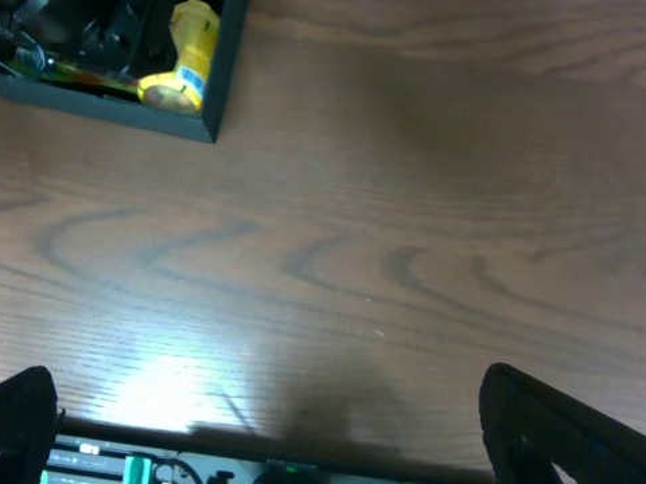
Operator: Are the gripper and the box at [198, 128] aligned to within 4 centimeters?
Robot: no
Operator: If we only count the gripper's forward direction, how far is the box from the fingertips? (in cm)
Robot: 30.7
